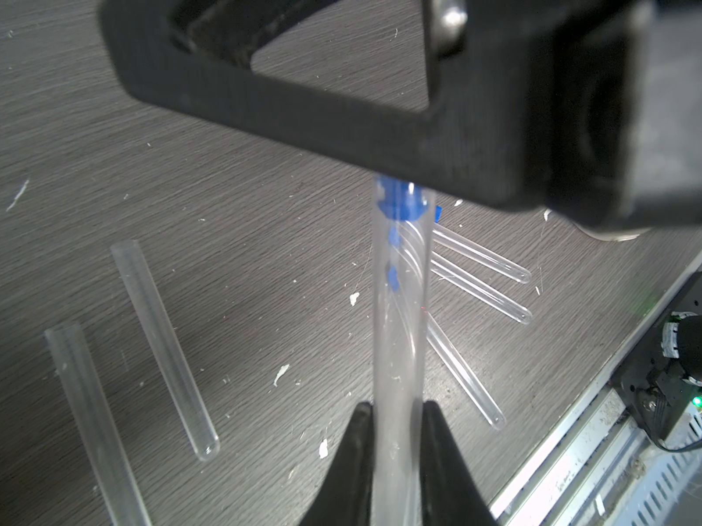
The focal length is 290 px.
For alignment with the test tube at (127, 254), is a rightward move of the end effector required? Answer yes or no.

no

What's the along-axis gap between the gripper tips and the test tube at (127, 254) in centimetres?

approx. 12.5 centimetres

